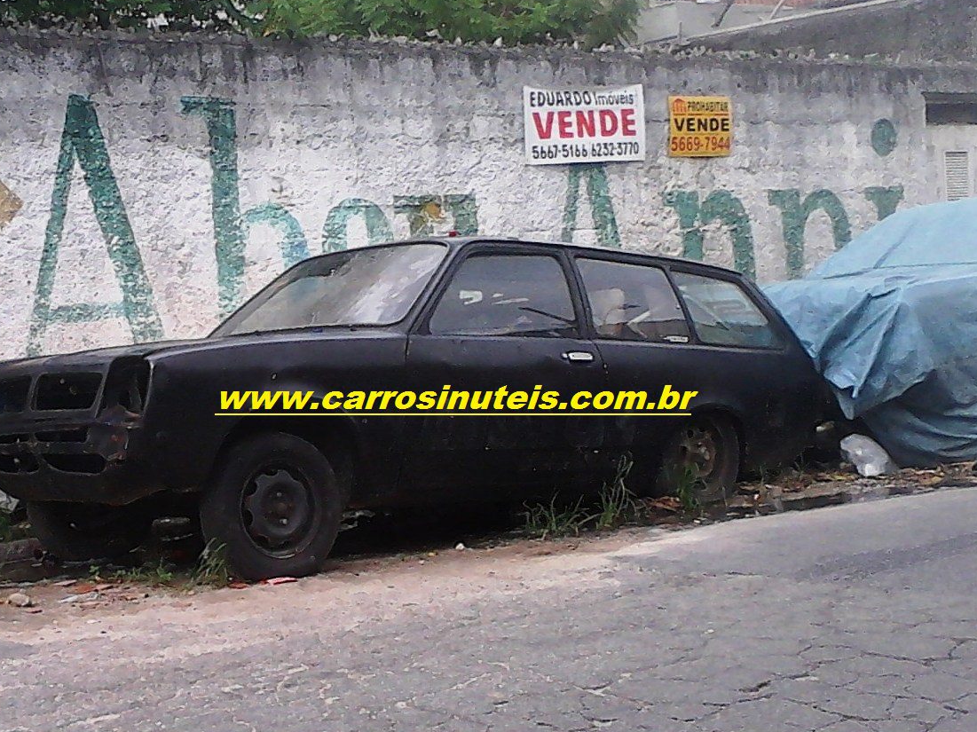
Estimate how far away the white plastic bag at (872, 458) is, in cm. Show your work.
Edge pixels: (850, 434), (890, 474)
Real size ≈ 34.9 cm
Apparent size = sqrt((890 - 850)^2 + (474 - 434)^2) = 57 px
Focal length ≈ 1380 px
Distance from the camera = focal length * real size / apparent size = 1380 * 34.9 / 57 = 844.9 cm
